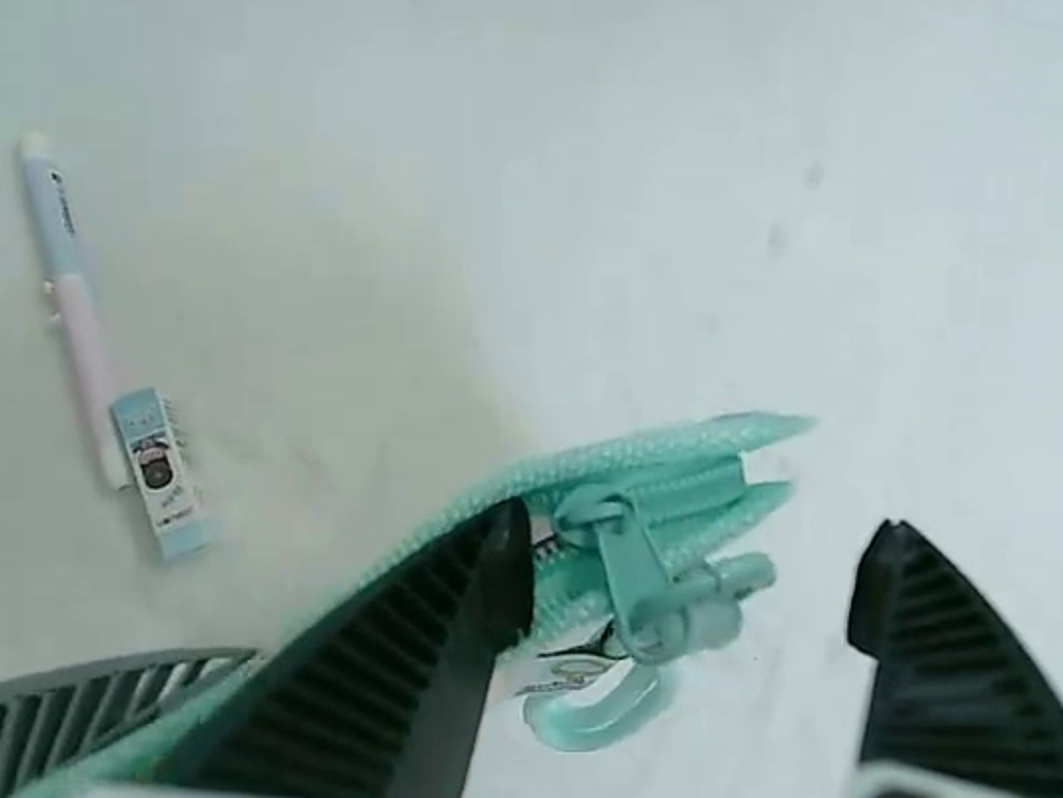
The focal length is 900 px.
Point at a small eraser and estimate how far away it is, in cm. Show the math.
Location: (174, 509)
Edge pixels: (134, 393), (189, 550)
Span in pixels = √((189 − 134)² + (550 − 393)²) = 166 px
Actual span ≈ 5.7 cm
Depth = focal length × actual span ÷ span in pixels = 900 × 5.7 ÷ 166 = 30.9 cm
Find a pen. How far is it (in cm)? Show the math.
Location: (44, 185)
Edge pixels: (29, 133), (120, 488)
Span in pixels = √((120 − 29)² + (488 − 133)²) = 366 px
Actual span ≈ 13.3 cm
Depth = focal length × actual span ÷ span in pixels = 900 × 13.3 ÷ 366 = 32.7 cm
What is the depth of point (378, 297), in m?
0.320
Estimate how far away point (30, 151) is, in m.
0.323
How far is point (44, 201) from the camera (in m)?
0.321
